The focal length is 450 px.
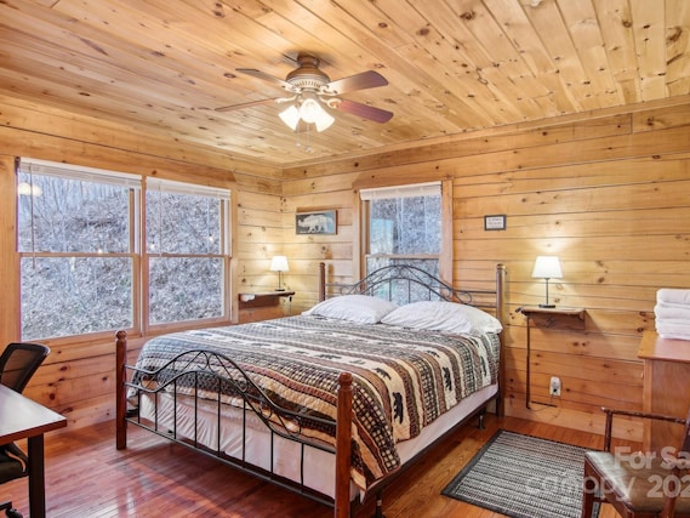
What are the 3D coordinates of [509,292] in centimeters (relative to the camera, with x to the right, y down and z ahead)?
(142, 29, 386)

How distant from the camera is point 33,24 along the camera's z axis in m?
2.20

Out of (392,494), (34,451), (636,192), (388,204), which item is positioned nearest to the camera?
(34,451)

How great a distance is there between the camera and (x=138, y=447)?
10.5 feet

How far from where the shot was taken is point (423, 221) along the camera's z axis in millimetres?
4415

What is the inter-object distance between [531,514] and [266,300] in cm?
351

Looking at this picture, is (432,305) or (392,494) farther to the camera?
(432,305)

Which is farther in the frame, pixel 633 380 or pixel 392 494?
pixel 633 380

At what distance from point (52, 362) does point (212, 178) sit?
2.16 meters

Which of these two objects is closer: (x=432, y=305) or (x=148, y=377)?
(x=148, y=377)

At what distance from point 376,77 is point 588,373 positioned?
2830 mm

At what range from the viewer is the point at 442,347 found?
9.78ft

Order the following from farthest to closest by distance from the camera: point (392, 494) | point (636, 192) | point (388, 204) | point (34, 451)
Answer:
point (388, 204), point (636, 192), point (392, 494), point (34, 451)

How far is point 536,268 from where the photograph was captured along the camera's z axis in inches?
138

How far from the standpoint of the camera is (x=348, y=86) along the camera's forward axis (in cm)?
230

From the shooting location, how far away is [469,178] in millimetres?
4085

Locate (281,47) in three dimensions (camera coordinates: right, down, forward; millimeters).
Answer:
(-332, -1115, 2394)

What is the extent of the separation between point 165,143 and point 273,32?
94.4 inches

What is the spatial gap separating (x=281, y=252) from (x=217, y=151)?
4.73 feet

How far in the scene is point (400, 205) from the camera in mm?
4590

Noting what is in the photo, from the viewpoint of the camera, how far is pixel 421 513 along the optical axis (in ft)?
7.85

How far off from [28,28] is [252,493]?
269cm

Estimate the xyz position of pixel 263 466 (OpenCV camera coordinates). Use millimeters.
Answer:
(-432, 1105, 2415)
